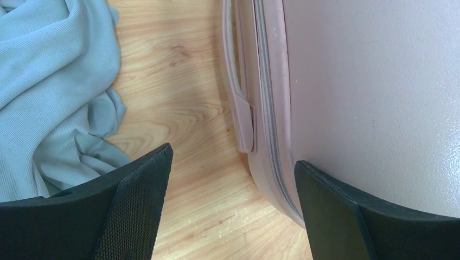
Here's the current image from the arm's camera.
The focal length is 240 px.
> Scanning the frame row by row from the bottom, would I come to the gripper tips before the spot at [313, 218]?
no
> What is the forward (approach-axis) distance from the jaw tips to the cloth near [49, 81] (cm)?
about 8.2 centimetres
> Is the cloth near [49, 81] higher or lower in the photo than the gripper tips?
higher
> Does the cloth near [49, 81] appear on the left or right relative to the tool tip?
left
